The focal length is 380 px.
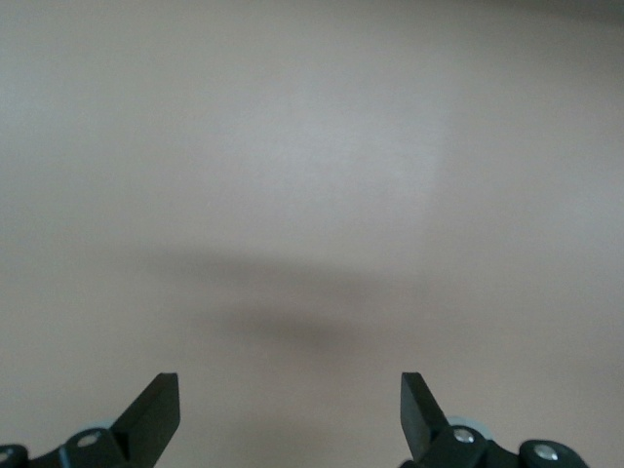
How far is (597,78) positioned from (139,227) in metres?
0.56

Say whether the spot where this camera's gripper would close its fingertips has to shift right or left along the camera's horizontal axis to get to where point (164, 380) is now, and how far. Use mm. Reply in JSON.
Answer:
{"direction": "left", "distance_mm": 46}

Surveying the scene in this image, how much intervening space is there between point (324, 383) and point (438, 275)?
0.20 m

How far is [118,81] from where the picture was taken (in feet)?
1.41

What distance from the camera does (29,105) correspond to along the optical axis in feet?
1.41

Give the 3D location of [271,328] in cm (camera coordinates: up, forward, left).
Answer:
(-11.2, 46.9, 5.4)

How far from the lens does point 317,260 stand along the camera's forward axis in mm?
460

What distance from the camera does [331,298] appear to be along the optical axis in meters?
0.47

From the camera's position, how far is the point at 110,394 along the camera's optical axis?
0.48 meters

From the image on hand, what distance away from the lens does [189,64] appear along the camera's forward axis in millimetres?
428

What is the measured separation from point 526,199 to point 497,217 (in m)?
0.04

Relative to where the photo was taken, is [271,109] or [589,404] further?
[589,404]

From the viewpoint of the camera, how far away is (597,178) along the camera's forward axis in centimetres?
45.0

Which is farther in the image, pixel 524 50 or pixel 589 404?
pixel 589 404

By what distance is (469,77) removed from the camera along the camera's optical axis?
434mm

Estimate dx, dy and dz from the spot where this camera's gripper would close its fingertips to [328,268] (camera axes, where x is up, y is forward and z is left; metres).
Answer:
(0.025, 0.297, -0.026)

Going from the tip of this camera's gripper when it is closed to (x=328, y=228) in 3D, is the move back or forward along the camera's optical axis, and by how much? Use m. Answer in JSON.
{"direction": "forward", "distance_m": 0.291}

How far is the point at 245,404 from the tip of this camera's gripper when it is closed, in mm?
356

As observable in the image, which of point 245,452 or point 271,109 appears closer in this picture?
point 271,109

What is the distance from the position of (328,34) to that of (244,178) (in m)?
0.19

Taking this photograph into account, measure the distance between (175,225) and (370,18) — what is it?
12.94 inches

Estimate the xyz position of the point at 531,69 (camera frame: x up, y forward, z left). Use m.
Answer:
(0.195, 0.433, -0.251)

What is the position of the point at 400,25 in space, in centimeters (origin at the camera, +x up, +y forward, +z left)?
(24.2, 42.7, -9.7)

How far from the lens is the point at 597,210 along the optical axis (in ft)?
1.49

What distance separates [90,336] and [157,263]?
128mm
